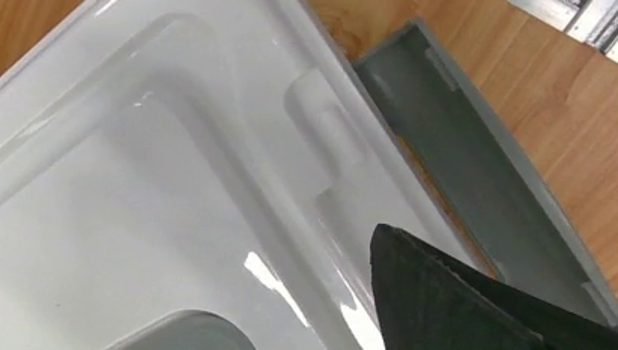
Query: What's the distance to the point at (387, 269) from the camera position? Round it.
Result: 5 in
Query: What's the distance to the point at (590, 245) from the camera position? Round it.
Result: 12 in
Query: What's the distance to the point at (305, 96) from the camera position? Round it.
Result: 7 in
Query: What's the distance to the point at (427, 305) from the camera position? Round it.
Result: 5 in
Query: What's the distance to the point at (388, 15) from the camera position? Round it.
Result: 12 in
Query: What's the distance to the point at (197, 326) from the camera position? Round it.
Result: 7 in
